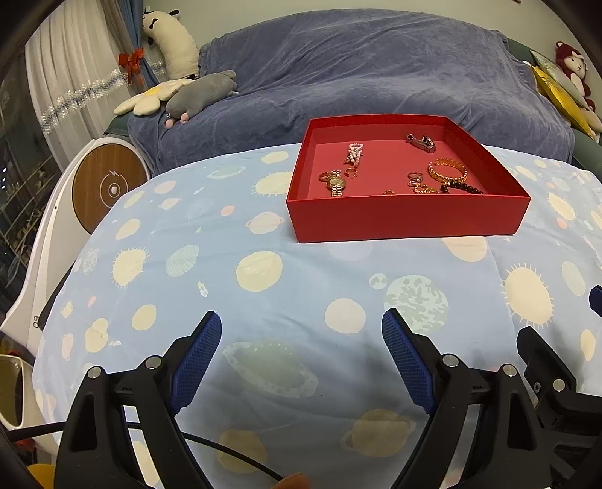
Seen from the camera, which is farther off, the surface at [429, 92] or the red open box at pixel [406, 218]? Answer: The surface at [429, 92] is further away.
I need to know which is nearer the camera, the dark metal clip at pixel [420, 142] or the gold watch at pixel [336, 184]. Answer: The gold watch.
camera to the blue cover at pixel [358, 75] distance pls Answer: Roughly 83.9 cm.
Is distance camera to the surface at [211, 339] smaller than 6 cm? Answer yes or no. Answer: no
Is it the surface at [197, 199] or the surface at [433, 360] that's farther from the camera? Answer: Looks like the surface at [197, 199].
